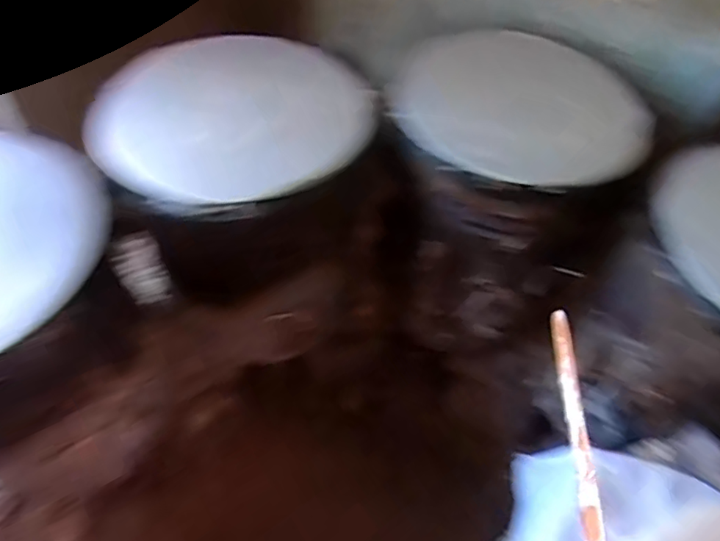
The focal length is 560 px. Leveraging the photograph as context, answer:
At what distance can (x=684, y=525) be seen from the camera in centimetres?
68.8

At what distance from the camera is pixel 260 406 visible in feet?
4.238

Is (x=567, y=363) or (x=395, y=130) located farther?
(x=395, y=130)

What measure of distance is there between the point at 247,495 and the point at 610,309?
0.870 metres

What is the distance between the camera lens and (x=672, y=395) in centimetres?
81.8

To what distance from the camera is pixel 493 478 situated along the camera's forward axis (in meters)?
1.250

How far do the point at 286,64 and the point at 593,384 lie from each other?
0.730 m

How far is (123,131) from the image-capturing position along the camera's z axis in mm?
748

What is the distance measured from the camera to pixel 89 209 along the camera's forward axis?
2.299 ft

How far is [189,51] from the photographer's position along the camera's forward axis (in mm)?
889

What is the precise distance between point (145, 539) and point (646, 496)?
3.085 feet

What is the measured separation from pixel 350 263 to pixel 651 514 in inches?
26.60

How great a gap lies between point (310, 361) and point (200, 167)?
0.735m

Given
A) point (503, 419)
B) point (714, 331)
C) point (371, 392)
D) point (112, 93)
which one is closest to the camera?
point (714, 331)

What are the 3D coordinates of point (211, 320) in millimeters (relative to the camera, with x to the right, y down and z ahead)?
(-267, 89, 997)

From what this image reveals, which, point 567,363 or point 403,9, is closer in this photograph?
point 567,363

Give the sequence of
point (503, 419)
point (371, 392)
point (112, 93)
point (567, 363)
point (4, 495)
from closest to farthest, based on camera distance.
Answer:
point (567, 363) → point (112, 93) → point (4, 495) → point (503, 419) → point (371, 392)

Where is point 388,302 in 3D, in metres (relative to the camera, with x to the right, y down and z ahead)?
(0.059, 0.066, 1.150)

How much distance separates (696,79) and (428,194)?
544 millimetres

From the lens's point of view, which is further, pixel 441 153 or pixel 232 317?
pixel 232 317

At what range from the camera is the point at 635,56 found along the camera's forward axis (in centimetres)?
101.6

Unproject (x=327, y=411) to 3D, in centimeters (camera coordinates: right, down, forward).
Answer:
(-7.9, 34.4, 135.0)

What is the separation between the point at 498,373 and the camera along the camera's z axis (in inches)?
45.71
